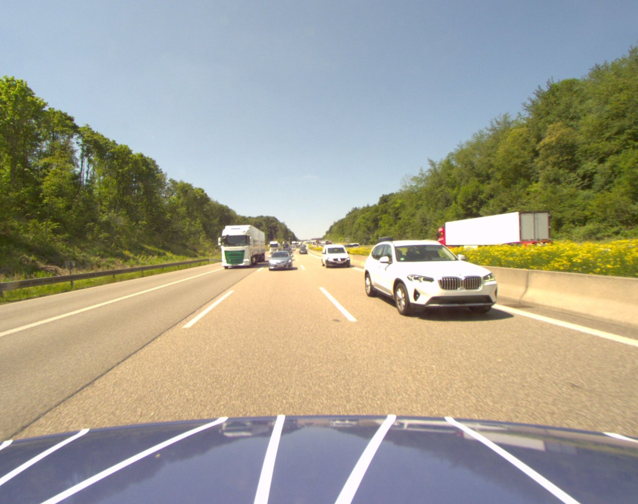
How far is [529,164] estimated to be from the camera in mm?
63359

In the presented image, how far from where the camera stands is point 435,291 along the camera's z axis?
8283 mm

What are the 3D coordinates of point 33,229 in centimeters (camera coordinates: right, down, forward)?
(-3586, -275, 3670)

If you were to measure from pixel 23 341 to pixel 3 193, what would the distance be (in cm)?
4949

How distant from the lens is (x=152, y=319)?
7884 millimetres

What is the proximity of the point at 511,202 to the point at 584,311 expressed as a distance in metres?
54.6

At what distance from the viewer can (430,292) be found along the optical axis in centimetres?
822

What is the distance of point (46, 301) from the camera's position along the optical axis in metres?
11.5

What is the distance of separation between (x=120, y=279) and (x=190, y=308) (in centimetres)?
1283

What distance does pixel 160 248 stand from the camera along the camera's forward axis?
7082 centimetres

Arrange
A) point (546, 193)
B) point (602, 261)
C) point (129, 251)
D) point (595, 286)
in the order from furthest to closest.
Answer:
point (129, 251) → point (546, 193) → point (602, 261) → point (595, 286)

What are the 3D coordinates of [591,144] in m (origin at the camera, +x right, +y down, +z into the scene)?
(33.69, -13.44, 45.78)

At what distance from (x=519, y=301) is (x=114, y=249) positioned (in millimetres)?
57906

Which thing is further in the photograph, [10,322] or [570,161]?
[570,161]

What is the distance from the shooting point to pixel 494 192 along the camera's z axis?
61.4 meters

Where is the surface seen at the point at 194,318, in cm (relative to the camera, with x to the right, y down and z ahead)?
(-325, 169, 798)

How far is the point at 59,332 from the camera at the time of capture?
22.0 ft

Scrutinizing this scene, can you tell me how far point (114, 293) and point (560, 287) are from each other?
15256 mm

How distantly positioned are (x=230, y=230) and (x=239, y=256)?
2.49m

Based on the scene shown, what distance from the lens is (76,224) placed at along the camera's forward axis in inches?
2020

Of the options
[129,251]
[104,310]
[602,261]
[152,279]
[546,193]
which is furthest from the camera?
[129,251]

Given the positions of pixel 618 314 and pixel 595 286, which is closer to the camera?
pixel 618 314

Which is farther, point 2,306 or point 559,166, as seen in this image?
point 559,166
